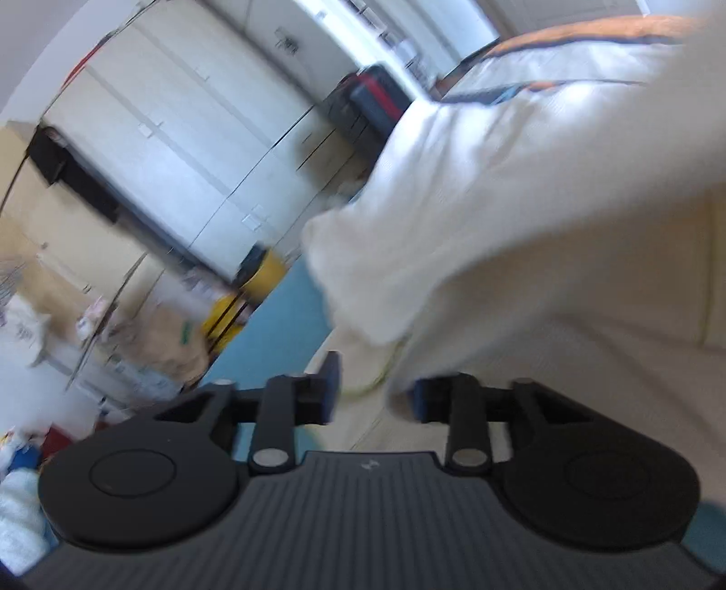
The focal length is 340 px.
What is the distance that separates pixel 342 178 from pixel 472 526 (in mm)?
1956

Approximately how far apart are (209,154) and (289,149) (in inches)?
17.07

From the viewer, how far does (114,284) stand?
1444 millimetres

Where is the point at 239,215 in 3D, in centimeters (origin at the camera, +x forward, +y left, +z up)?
(161.4, 67.9, 37.5)

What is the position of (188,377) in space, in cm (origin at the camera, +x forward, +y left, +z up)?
(131.2, 81.6, -39.0)

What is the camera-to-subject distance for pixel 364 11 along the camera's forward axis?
118.4cm

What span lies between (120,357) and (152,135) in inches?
42.07

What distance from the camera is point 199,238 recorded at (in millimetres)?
1524

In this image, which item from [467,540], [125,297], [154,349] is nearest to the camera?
[467,540]

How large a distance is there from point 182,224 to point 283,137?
2.314 ft

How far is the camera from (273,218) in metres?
1.713

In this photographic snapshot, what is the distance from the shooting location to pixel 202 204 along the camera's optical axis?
4.915ft

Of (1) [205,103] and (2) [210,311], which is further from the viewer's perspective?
(2) [210,311]

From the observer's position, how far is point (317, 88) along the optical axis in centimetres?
155.8

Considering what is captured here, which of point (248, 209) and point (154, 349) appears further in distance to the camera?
point (248, 209)

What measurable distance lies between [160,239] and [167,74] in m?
0.870

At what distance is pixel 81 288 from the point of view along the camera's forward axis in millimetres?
1350

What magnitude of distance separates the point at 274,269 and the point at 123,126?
109.2cm

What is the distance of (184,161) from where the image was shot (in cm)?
139.9

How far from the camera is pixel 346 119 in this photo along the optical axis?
3.853 ft

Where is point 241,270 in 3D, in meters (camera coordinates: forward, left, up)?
(1.417, 0.575, 0.082)

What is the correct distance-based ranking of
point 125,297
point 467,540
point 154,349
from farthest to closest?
point 125,297
point 154,349
point 467,540

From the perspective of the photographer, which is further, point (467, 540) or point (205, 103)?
point (205, 103)
